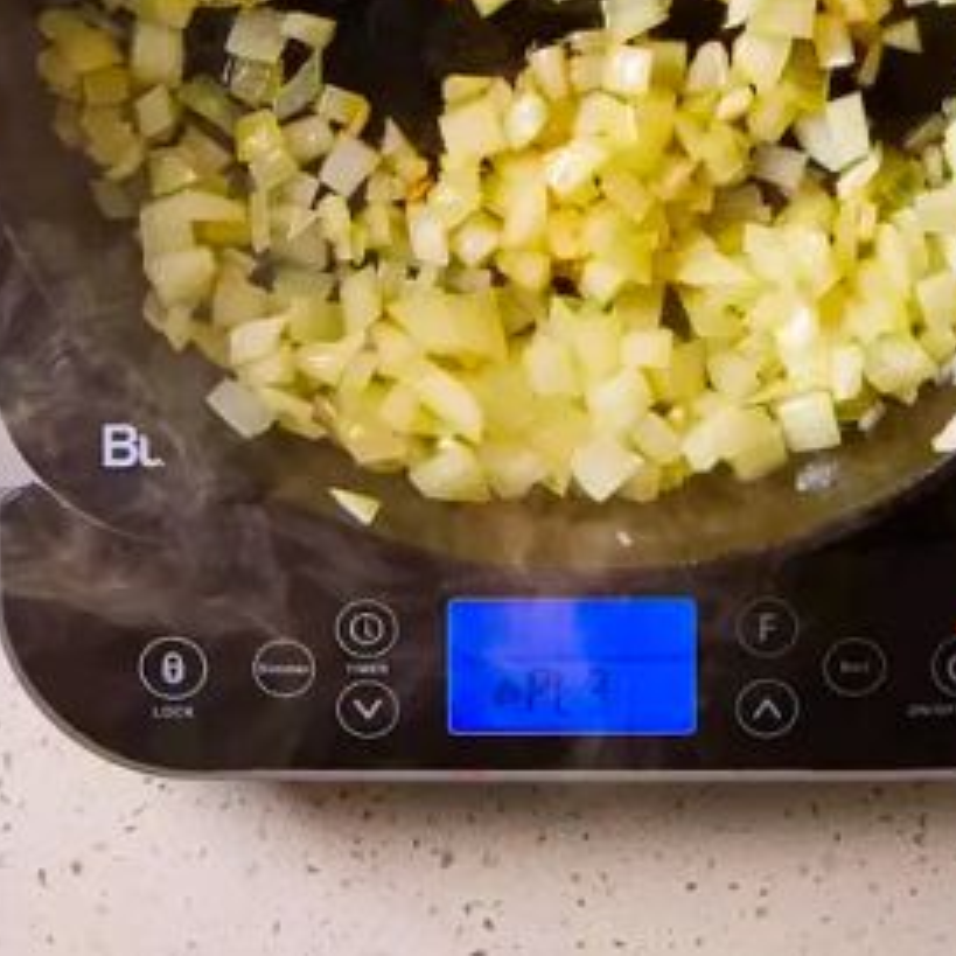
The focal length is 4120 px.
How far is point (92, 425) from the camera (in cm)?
106.7
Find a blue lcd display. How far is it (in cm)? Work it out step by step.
Pixel: (572, 667)
Opposite edges: (449, 667), (691, 663)
Size in pixels = √((691 - 449)² + (667 - 663)²) = 242 px
True size ≈ 6.4 cm
Distance = focal length × true size / size in pixels = 4120 × 6.4 / 242 = 109.0 cm
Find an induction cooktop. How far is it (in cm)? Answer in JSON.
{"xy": [523, 646], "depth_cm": 108.3}
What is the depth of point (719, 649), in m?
1.083
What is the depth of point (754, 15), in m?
1.086
